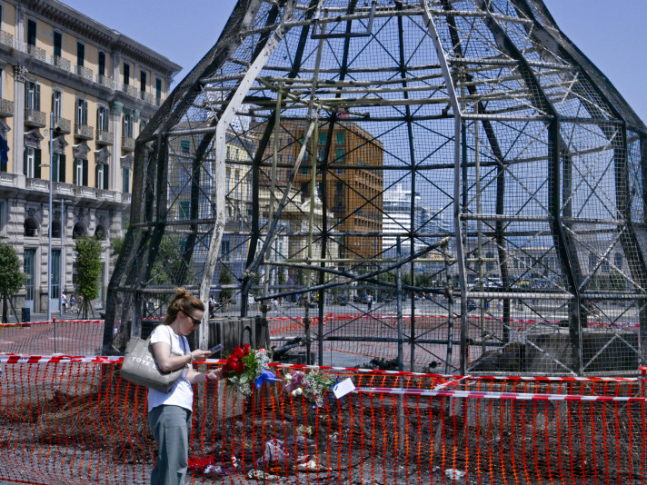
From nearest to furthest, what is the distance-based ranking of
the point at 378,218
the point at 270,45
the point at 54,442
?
the point at 54,442, the point at 270,45, the point at 378,218

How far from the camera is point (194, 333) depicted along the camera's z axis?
1331 cm

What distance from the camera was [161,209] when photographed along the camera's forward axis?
15057 mm

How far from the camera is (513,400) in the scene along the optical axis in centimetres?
1106

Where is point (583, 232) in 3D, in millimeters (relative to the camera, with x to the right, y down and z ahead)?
(4077, -149, 13339)

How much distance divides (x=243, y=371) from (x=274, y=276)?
13.2m

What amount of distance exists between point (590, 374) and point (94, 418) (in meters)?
6.84

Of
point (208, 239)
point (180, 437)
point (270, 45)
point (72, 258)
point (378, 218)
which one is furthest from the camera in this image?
point (72, 258)

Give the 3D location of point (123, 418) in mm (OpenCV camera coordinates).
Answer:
(-2645, 2327, 11714)

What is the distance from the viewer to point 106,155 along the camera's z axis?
55.4m

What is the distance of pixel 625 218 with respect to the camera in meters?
13.3

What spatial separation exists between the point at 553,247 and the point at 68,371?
10.2m

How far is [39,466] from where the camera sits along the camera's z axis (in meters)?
9.55

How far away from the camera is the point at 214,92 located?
15.9 m

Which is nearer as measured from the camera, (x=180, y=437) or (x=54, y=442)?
(x=180, y=437)

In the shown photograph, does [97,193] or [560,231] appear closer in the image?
[560,231]

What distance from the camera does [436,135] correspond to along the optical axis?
19.6m

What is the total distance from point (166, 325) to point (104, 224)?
167 feet

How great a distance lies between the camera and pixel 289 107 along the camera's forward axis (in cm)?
1866

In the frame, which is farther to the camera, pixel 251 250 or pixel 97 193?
pixel 97 193

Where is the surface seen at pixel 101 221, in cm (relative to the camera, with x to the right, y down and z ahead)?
(-1403, -137, 5583)

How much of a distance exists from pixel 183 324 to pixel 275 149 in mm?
10190

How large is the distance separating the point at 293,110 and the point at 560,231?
8.90 metres
